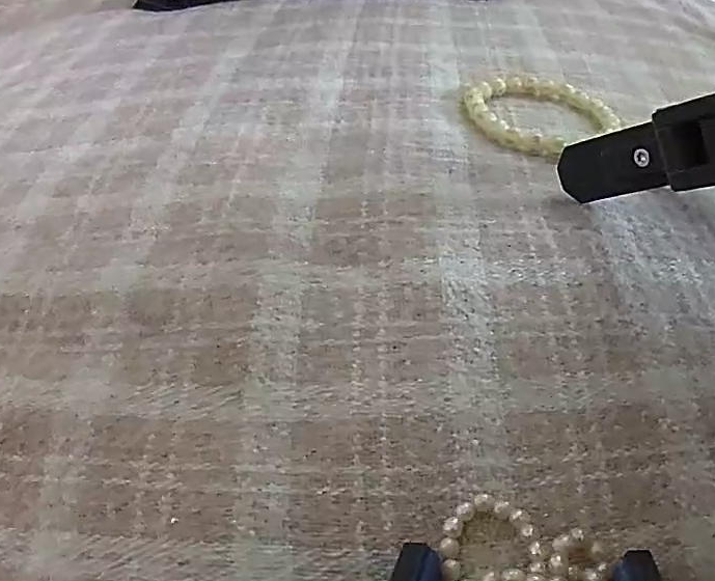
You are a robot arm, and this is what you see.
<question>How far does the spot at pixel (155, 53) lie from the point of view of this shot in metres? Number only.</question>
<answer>0.305</answer>
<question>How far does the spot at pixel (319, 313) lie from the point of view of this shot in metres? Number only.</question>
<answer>0.162</answer>
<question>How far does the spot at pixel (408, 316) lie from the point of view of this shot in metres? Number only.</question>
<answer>0.159</answer>
